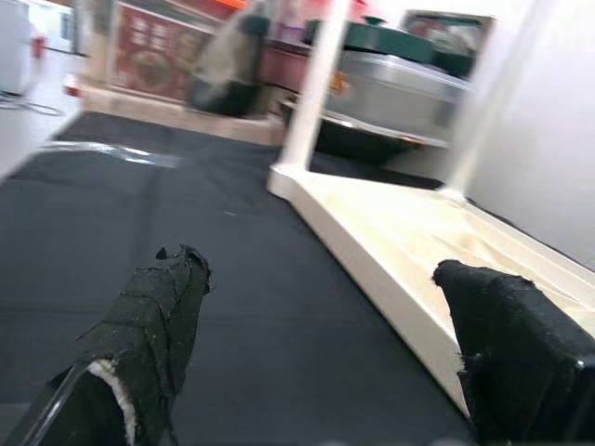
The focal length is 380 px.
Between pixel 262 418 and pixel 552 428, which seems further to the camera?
pixel 262 418

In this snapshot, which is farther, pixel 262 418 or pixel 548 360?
pixel 262 418

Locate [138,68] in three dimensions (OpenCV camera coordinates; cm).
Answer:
(-39.7, -37.8, 91.8)

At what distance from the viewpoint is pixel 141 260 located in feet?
1.06

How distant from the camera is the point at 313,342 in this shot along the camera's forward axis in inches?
11.33

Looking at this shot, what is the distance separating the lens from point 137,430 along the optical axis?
6.4cm

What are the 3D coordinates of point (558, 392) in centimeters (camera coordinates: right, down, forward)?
(4.2, 2.8, 6.1)

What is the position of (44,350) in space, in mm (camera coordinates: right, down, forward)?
(-150, 75, 219)

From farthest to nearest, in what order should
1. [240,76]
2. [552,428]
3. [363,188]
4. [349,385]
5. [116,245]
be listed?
[240,76] → [363,188] → [116,245] → [349,385] → [552,428]

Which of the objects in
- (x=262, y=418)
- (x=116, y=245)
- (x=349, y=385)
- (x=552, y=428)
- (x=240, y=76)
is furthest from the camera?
(x=240, y=76)

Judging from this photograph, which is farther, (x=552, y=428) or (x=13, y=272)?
(x=13, y=272)

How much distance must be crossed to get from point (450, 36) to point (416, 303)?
0.85 meters

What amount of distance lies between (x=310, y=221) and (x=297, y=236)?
0.146ft

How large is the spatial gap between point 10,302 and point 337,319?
0.24 metres

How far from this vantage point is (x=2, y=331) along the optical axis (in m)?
0.22

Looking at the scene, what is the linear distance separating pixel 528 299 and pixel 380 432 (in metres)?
0.19

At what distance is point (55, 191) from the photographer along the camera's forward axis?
0.39 metres

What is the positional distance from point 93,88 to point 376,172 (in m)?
0.69

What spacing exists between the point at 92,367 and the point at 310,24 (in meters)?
0.94

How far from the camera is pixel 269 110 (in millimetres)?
1162

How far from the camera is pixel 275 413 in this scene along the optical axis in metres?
0.22

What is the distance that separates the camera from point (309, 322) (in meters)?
0.31

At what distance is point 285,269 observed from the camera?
0.37 m
